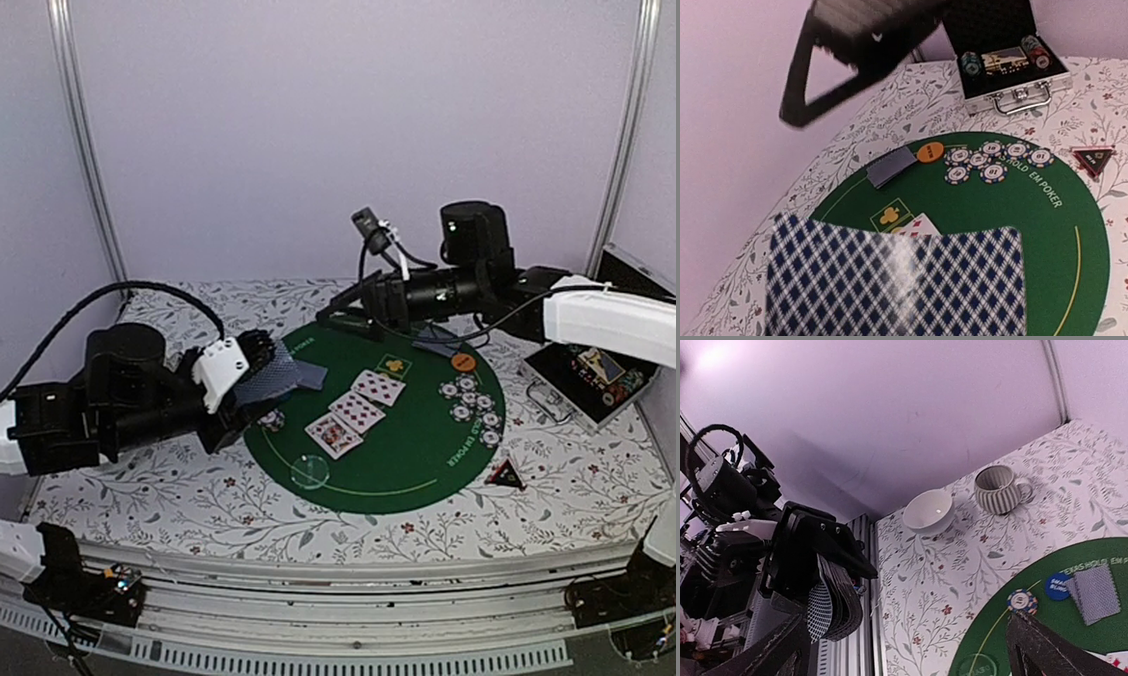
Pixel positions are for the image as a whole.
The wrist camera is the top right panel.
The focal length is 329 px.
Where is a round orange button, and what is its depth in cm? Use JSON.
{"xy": [931, 151], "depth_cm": 54.6}
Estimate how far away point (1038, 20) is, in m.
0.60
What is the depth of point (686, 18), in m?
0.43
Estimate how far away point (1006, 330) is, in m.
0.07
